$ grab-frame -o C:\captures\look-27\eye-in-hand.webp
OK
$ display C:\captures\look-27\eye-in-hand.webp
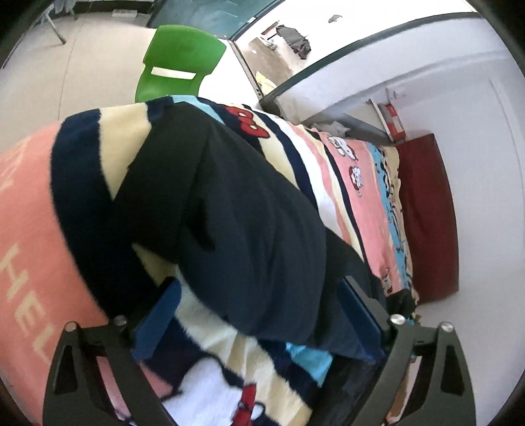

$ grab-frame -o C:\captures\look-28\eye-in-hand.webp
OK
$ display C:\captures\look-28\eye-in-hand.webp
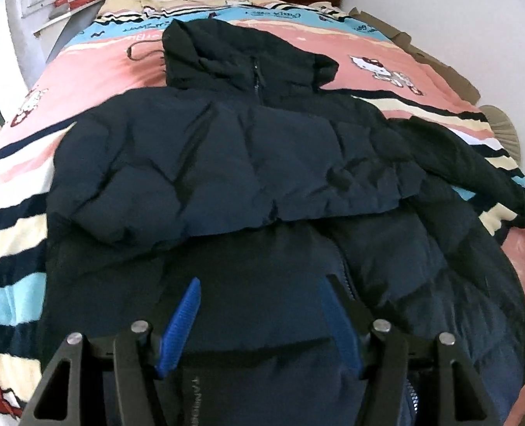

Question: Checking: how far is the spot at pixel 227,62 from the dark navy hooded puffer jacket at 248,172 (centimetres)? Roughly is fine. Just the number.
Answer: 20

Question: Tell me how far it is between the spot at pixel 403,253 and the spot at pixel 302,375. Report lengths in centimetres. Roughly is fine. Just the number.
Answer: 14

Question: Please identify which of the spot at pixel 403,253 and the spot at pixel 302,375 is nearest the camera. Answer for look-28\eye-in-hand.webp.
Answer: spot at pixel 302,375

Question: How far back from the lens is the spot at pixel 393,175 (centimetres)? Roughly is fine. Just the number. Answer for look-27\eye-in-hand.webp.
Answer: 120

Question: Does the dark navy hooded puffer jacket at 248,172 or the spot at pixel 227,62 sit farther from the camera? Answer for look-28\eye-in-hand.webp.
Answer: spot at pixel 227,62

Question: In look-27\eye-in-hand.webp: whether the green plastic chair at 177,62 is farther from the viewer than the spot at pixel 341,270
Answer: Yes.

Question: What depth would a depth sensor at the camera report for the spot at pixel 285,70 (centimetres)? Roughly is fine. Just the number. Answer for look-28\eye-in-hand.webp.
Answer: 32

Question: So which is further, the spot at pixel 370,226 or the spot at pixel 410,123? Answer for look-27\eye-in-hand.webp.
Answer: spot at pixel 410,123

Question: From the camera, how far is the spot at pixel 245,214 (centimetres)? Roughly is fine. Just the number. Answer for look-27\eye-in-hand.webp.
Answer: 13

